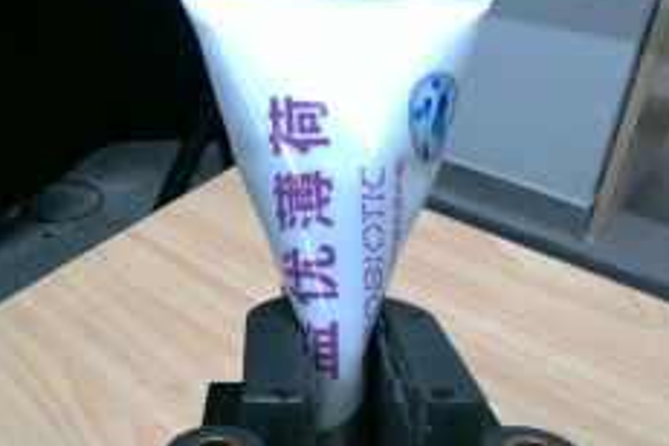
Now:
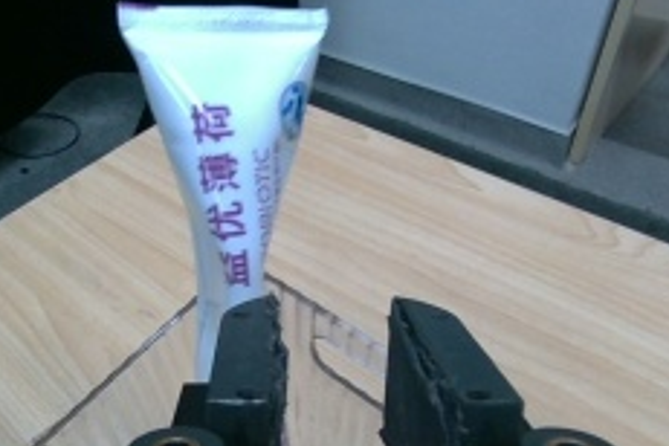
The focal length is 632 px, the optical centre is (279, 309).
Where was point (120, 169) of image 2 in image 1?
[150, 238]
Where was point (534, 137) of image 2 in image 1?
[553, 209]
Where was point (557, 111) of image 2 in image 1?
[576, 184]
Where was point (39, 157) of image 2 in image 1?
[61, 222]
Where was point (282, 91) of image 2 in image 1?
moved
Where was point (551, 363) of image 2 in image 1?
out of view
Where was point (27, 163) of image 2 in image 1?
[49, 227]
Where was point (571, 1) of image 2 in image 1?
[588, 79]
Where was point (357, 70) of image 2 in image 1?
hidden
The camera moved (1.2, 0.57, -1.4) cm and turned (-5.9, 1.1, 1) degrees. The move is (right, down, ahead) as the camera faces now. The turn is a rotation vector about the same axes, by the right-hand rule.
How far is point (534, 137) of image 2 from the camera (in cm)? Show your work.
Match in image 1: (553, 209)
Lens distortion: small
Without the rotation = (553, 209) rotated by (5.9, -1.1, -1) degrees = (542, 137)
Shift in x = 542 - 534 = 8 px, too small to triangulate
Depth by eye ~ 136.7 cm
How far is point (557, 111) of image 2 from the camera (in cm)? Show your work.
Match in image 1: (576, 184)
Lens distortion: small
Without the rotation = (576, 184) rotated by (5.9, -1.1, -1) degrees = (566, 111)
Shift in x = 566 - 557 = 9 px, too small to triangulate
Depth by eye ~ 131.2 cm
